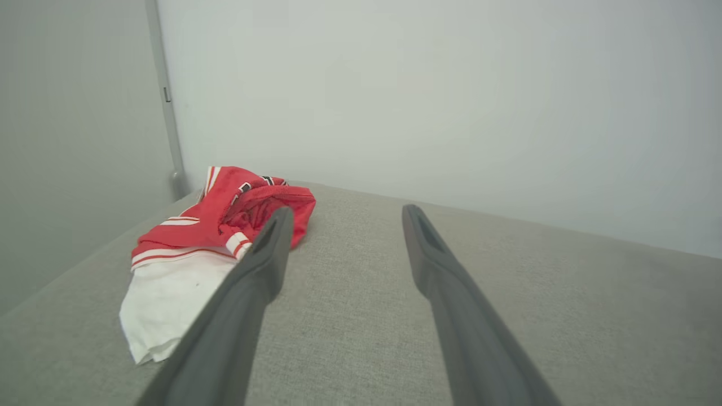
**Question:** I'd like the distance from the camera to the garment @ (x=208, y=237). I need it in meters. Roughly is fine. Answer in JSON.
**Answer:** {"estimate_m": 0.27}

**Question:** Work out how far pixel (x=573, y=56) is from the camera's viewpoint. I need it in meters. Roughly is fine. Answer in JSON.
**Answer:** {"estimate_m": 0.53}

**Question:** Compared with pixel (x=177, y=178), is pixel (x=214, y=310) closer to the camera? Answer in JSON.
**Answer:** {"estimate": true}

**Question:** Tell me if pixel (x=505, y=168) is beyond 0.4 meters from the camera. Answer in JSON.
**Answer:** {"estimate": true}

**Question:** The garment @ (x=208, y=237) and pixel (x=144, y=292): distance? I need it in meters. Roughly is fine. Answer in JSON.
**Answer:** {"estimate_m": 0.07}

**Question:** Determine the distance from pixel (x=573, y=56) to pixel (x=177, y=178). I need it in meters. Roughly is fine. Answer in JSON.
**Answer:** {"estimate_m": 1.02}

